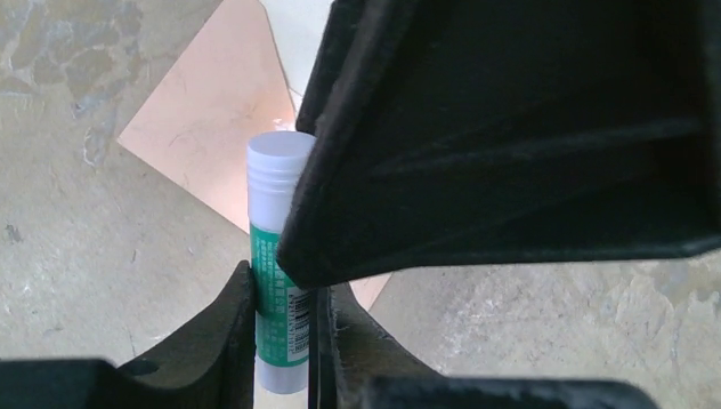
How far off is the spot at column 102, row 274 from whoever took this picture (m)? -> Maybe 0.245m.
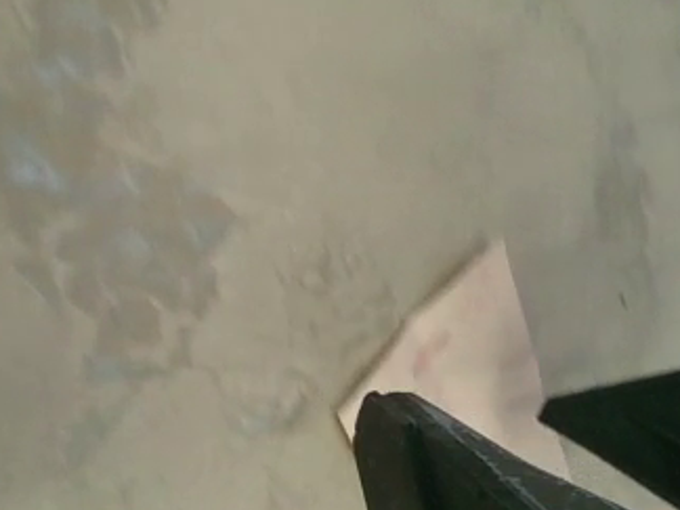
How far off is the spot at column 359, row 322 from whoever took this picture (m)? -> Maybe 0.404m.
